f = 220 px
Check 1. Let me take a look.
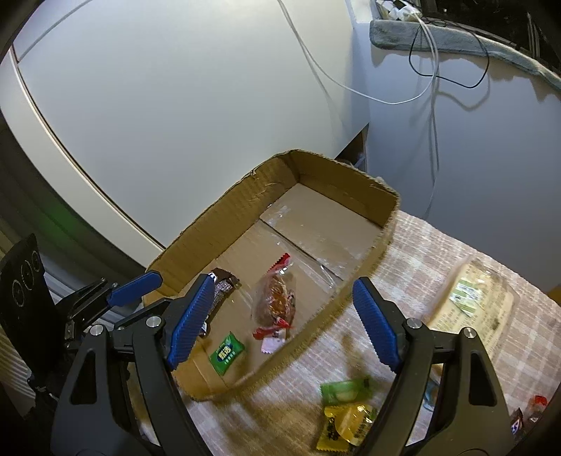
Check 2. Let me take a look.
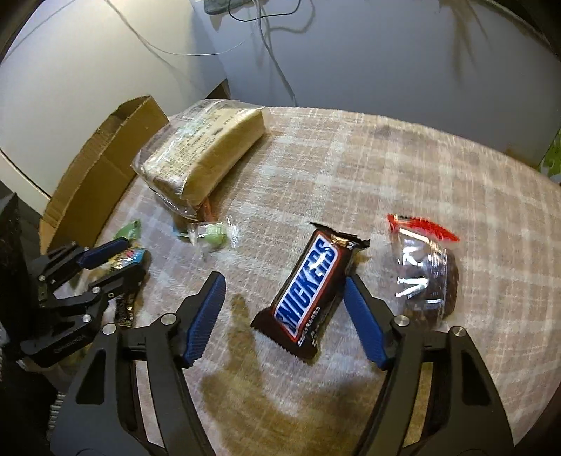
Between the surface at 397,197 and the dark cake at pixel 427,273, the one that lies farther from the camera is the surface at 397,197.
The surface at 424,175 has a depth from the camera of 14.0 centimeters.
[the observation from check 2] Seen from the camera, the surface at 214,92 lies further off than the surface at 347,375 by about 53.0 centimeters.
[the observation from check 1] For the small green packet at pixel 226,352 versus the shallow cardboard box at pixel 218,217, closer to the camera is the small green packet.
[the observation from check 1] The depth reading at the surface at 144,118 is 20.2 centimeters.
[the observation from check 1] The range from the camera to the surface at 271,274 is 19.8 centimeters.
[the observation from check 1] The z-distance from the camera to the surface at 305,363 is 17.1 centimeters.
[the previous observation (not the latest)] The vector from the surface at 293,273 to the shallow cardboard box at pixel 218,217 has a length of 11.4 centimeters.
